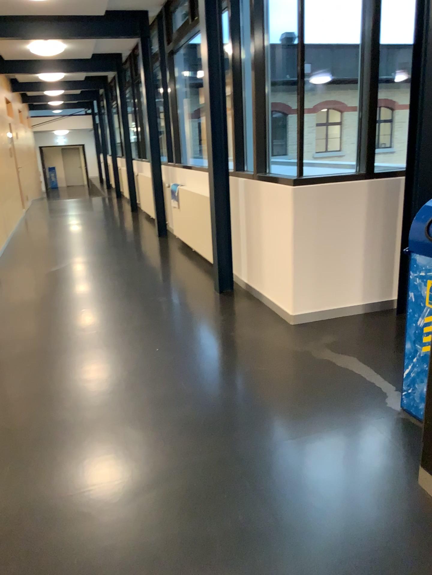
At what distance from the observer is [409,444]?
2234 millimetres

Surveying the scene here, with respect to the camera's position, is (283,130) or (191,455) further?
(283,130)

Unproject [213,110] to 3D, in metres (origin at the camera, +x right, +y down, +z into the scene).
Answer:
(-0.01, -1.50, 4.18)

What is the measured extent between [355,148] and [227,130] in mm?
1161

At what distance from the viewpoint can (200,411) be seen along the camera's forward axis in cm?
259

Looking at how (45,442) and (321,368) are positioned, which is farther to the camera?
(321,368)

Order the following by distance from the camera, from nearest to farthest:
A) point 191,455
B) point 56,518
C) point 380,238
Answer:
point 56,518, point 191,455, point 380,238

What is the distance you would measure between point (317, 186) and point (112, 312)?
2027mm

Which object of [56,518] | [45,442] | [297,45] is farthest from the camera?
[297,45]

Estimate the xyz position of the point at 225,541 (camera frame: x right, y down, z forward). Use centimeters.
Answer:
(4, 95, 173)

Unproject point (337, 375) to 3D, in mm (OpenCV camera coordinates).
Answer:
(747, 574, 2908)

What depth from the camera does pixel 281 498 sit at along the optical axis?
75.8 inches

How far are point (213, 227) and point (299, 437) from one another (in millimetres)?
2547

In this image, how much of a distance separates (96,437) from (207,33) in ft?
11.1

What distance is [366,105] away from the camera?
344cm

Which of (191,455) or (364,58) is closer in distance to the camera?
(191,455)

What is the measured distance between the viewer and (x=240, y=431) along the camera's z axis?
7.84ft

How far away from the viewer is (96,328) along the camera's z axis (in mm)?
3844

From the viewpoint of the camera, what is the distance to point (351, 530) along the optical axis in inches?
69.2

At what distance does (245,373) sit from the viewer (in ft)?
9.85

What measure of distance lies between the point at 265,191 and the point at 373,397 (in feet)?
6.08

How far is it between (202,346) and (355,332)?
113 cm

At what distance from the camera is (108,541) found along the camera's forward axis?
176 cm
